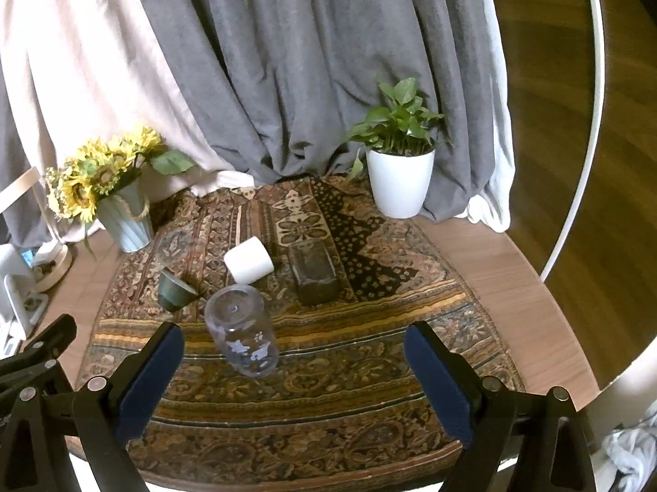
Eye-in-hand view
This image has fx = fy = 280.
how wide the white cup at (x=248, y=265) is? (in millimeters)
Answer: Looks like 69 mm.
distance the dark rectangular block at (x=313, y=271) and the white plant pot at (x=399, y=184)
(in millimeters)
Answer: ~248 mm
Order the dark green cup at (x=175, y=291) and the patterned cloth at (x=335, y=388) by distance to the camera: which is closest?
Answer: It looks like the patterned cloth is nearer.
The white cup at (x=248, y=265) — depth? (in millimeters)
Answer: That's 445 mm.
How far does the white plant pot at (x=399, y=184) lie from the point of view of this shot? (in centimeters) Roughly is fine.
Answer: About 50 cm.
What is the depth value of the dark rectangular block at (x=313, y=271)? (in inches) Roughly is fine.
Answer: It's about 16 in away.
